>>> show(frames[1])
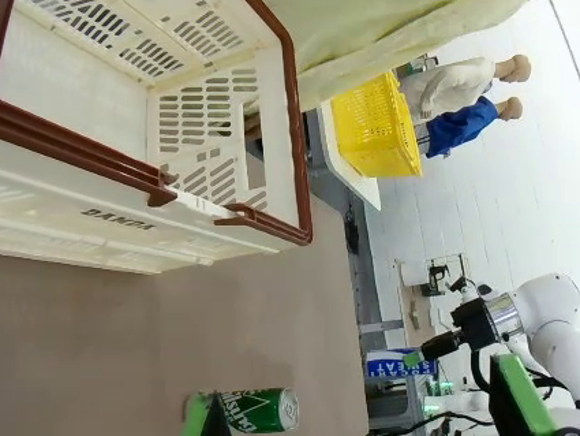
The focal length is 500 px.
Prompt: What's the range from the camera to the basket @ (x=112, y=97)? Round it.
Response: 56 centimeters

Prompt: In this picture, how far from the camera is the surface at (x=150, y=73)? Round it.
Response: 59 centimeters

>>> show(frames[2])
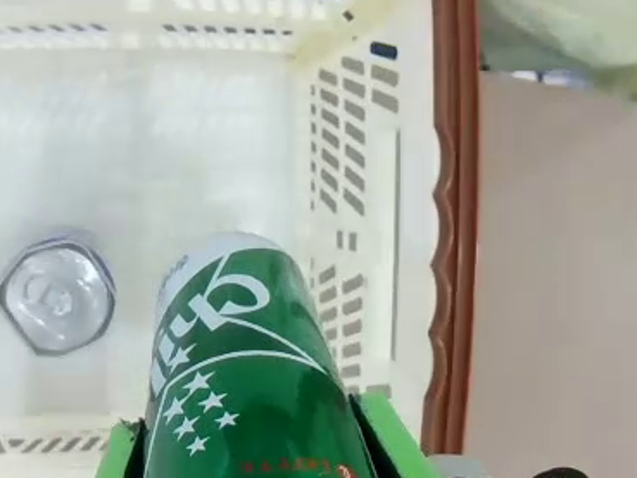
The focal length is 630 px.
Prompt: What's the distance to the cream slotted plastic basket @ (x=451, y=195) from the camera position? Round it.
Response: 23 centimeters

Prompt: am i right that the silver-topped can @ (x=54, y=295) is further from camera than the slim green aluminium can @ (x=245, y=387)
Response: Yes

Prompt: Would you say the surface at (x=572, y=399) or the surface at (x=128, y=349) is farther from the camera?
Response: The surface at (x=572, y=399)

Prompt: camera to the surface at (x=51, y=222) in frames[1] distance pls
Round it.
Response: 33 centimeters

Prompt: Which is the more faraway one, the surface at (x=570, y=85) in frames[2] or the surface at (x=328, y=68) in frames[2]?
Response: The surface at (x=570, y=85) in frames[2]

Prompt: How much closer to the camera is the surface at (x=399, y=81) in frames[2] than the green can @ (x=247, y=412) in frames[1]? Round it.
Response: 27 centimeters

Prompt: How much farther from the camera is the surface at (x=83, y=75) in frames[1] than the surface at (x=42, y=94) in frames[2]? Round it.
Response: 15 centimeters

